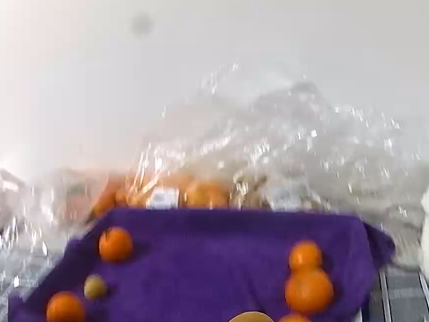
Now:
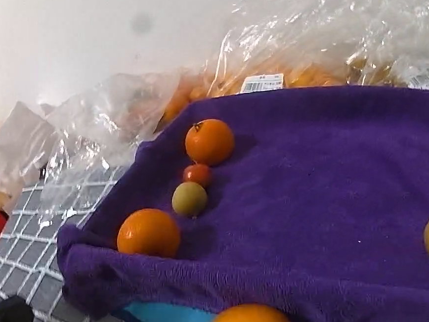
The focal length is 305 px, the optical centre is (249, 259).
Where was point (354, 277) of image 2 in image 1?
out of view
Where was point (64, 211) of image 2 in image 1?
[11, 279]
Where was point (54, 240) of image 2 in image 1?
[4, 302]
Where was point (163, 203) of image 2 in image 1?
[79, 288]
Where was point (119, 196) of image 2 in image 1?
[51, 280]
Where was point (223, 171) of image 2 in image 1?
[122, 269]
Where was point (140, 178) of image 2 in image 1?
[65, 269]
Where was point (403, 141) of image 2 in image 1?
[252, 252]
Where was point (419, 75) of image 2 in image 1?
[282, 195]
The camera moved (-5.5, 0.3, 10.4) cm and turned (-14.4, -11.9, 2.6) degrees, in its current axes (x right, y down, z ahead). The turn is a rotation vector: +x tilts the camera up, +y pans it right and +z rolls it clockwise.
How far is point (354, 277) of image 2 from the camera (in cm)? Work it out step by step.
In image 1: out of view, so can't triangulate
Depth by eye: about 15.2 cm
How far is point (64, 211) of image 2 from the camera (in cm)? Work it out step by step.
In image 1: (11, 279)
Lens distortion: too large to triangulate
Depth by eye: about 30.1 cm
